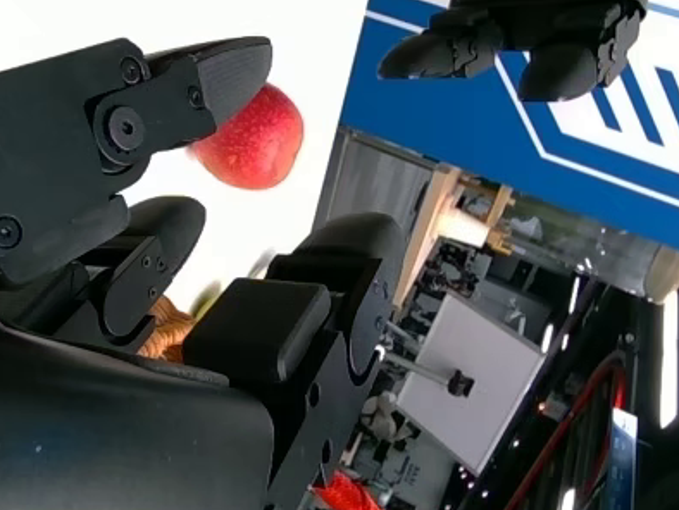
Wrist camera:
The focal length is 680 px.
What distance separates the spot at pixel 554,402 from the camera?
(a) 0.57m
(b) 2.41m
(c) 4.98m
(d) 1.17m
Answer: c
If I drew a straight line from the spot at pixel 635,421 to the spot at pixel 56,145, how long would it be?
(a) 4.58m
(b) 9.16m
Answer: a
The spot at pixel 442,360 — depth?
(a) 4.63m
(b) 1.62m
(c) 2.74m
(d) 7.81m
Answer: b
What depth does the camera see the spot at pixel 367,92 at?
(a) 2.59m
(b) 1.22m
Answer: b
